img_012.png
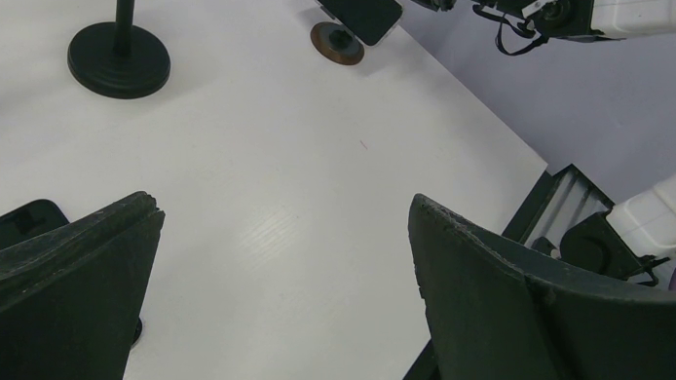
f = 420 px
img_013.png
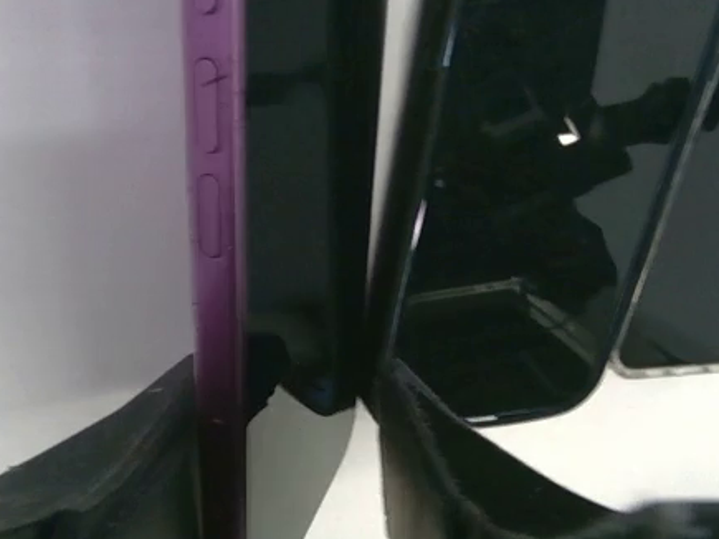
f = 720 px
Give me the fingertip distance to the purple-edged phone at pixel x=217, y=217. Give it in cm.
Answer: Around 6 centimetres, I'd say.
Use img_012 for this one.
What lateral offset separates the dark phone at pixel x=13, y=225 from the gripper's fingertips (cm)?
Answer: Roughly 23 centimetres to the left.
